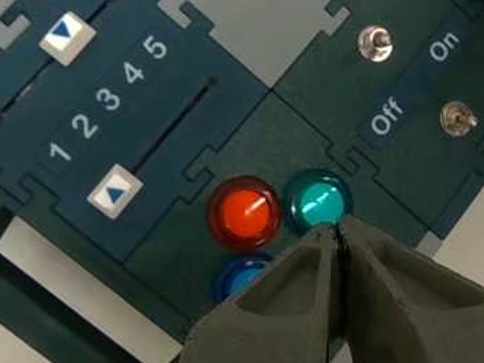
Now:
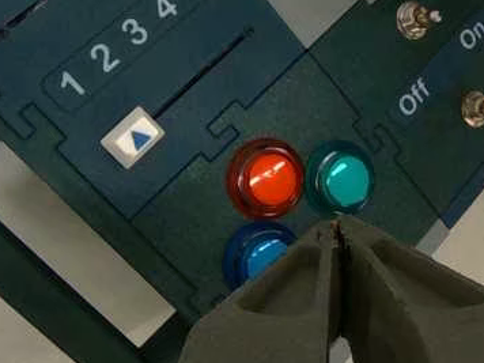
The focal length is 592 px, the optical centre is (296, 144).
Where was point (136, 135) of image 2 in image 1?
[111, 190]
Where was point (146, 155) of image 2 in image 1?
[128, 206]
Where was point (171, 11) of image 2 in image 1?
[139, 76]
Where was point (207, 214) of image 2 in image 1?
[192, 250]
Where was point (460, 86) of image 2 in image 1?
[436, 98]
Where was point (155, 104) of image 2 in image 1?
[134, 159]
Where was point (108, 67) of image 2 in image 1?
[88, 133]
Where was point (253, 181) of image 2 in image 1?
[231, 216]
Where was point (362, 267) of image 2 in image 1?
on the gripper
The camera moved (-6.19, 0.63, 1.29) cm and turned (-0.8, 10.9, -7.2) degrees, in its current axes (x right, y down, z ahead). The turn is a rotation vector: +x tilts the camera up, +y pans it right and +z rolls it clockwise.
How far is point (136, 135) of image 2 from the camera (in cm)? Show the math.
Same point in image 1: (111, 190)
Lens distortion: small
With the camera's turn undone = (111, 190) rotated by (0.8, -10.9, 7.2) degrees = (-26, 152)
Disparity in x = -26 - 136 = -162 px
Pixels from centre = -26 - 296 = -322 px
Depth = (focal length * move right - pixels from centre * move ahead) / disparity = (592 * (-6.19) - (-322) * 1.29) / (-162) = (-3664.48 - (-415.38)) / (-162) = -3249.1 / (-162) = 20.1 cm
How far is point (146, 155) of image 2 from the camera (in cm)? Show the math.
Same point in image 1: (128, 206)
Lens distortion: small
With the camera's turn undone = (128, 206) rotated by (0.8, -10.9, 7.2) degrees = (-8, 172)
Disparity in x = -8 - 146 = -154 px
Pixels from centre = -8 - 296 = -304 px
Depth = (focal length * move right - pixels from centre * move ahead) / disparity = (592 * (-6.19) - (-304) * 1.29) / (-154) = (-3664.48 - (-392.16)) / (-154) = -3272.32 / (-154) = 21.2 cm
